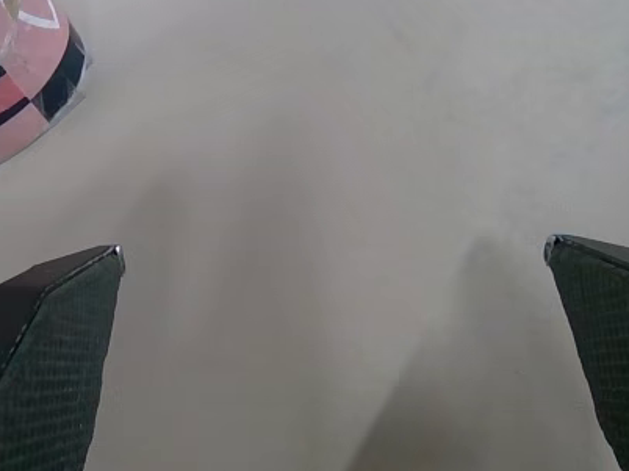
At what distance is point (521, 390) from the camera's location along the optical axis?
106 mm

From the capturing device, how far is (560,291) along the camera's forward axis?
0.100 meters

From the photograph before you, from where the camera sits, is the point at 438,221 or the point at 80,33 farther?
the point at 80,33

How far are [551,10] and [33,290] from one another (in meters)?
0.139

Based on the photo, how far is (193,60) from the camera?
0.170m

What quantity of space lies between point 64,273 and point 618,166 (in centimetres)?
10.8

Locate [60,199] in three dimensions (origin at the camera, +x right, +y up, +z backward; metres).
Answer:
(-0.064, 0.009, -0.151)

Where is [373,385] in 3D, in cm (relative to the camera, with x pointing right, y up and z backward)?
(1.1, -2.7, -11.2)

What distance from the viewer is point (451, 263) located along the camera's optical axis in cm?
12.2

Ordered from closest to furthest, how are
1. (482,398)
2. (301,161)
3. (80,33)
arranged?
(482,398) < (301,161) < (80,33)

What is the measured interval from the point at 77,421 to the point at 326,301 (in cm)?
5.6

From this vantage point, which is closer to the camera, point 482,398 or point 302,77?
point 482,398

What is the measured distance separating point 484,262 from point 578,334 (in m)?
0.030

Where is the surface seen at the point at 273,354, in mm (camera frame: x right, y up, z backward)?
(-8, -23, -118)

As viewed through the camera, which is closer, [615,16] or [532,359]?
[532,359]

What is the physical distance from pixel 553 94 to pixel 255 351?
0.288 feet

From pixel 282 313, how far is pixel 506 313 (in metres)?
0.043

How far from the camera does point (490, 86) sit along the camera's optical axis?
14.4 centimetres

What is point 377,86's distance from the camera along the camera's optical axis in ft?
0.495

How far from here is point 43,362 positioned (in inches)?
2.76

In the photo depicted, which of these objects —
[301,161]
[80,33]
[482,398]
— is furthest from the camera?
[80,33]

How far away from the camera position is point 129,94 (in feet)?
0.550

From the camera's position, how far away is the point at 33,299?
72mm
